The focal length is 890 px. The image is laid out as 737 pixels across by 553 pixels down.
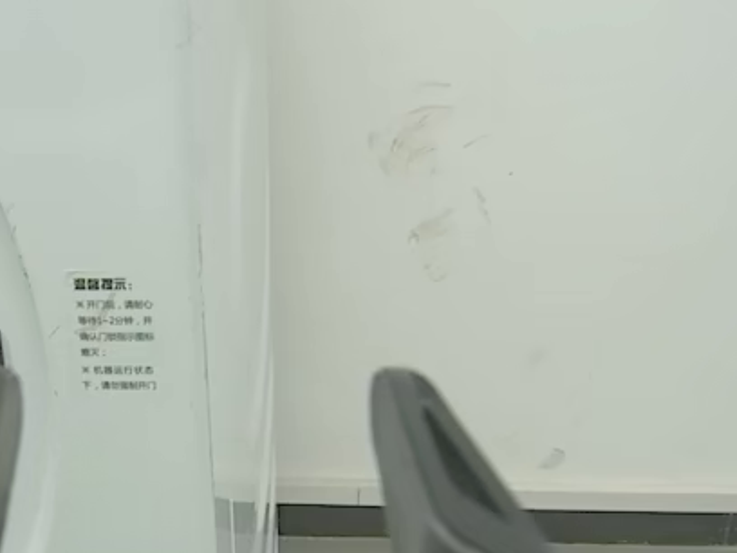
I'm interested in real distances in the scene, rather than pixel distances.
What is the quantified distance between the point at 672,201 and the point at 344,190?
314 mm

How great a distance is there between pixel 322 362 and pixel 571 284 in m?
0.26

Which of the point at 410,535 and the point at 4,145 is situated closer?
the point at 410,535

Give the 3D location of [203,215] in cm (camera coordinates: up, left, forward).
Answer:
(2.2, 6.0, 32.0)

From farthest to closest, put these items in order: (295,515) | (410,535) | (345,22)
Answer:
(295,515) > (345,22) > (410,535)

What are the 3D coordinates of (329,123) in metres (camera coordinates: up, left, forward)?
(0.151, 0.042, 0.909)

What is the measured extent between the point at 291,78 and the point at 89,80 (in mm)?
581

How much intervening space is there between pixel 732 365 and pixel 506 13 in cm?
42.6

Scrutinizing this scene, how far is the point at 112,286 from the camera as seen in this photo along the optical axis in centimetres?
32.0

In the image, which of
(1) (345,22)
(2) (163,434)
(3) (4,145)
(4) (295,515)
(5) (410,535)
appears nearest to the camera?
(5) (410,535)

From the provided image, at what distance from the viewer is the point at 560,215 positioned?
0.94 meters

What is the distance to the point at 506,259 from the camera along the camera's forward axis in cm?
95.5

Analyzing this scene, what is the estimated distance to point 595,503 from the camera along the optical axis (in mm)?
1024

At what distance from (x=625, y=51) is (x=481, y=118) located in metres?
0.14

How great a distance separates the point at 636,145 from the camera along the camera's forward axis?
929 millimetres

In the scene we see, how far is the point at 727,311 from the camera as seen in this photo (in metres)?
0.98

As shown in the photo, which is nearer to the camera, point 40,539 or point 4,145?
point 4,145

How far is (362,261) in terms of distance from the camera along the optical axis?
3.118 feet

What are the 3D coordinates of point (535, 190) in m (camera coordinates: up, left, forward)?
(0.083, -0.157, 0.937)

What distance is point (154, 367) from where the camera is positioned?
33.1cm

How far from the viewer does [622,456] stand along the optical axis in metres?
1.02

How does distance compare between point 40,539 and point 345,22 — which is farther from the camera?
point 345,22

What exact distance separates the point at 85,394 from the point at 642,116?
0.72 m
